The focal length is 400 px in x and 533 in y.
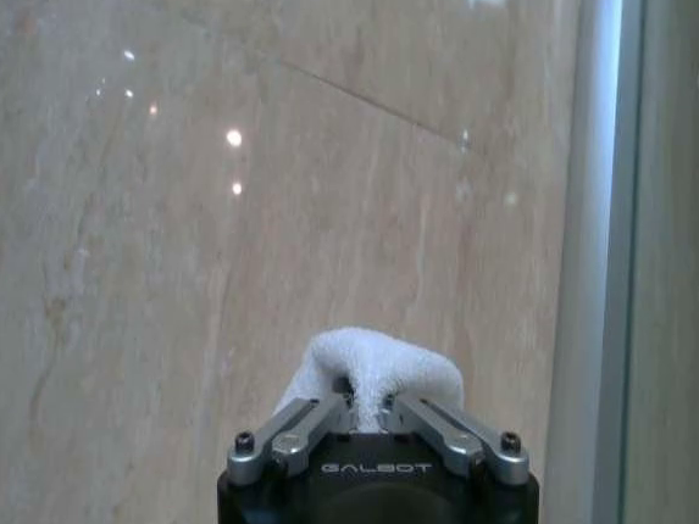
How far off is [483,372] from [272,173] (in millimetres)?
190

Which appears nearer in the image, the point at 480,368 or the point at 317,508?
the point at 317,508

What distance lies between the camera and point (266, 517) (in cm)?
11.1

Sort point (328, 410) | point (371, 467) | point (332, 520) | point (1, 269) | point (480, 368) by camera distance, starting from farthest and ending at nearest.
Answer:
1. point (480, 368)
2. point (1, 269)
3. point (328, 410)
4. point (371, 467)
5. point (332, 520)

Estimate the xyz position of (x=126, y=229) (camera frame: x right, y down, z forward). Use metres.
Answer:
(-0.137, -0.015, 0.240)

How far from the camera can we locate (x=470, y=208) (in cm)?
30.9

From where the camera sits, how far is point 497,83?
12.90 inches

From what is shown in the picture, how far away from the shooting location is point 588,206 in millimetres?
323

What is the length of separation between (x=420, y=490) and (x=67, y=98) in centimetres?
26.0

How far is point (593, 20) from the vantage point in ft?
1.16

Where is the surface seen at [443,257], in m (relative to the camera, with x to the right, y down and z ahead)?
(0.071, -0.003, 0.298)

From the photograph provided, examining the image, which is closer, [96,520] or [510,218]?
[96,520]

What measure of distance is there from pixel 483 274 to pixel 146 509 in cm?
25.7

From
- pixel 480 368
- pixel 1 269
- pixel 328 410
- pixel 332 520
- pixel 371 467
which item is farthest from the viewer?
pixel 480 368

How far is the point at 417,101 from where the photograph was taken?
1.000 ft

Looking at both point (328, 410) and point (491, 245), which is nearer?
point (328, 410)

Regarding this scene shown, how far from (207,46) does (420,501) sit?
24.8 centimetres

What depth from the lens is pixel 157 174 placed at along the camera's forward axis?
0.25 m

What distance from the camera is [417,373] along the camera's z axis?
0.19 m

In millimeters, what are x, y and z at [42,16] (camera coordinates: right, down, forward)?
(-188, -113, 237)

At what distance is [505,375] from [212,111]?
0.843ft

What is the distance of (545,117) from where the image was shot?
33.9 centimetres
